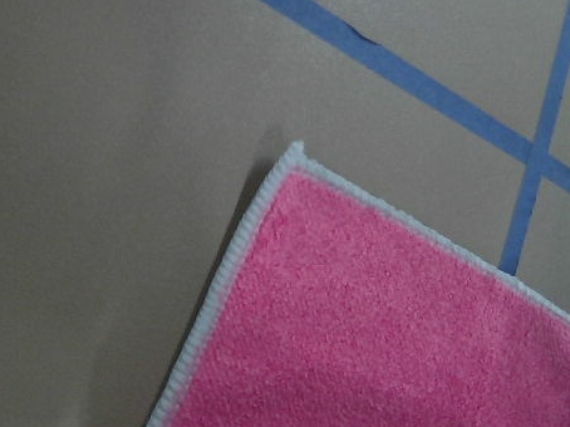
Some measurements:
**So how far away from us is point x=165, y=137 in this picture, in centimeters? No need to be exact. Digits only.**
17

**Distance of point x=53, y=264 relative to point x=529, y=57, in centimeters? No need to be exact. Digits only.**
20

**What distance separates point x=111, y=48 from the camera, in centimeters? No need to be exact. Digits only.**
17

